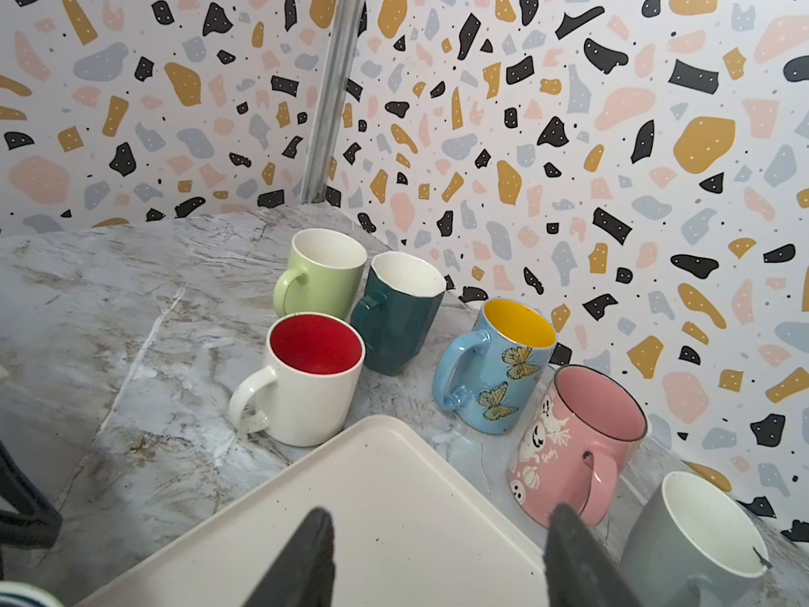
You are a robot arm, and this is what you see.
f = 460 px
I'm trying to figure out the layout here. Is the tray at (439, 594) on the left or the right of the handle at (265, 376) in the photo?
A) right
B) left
A)
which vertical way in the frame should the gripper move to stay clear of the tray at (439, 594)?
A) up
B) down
A)
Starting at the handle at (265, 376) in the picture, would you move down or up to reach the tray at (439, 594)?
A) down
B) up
A)
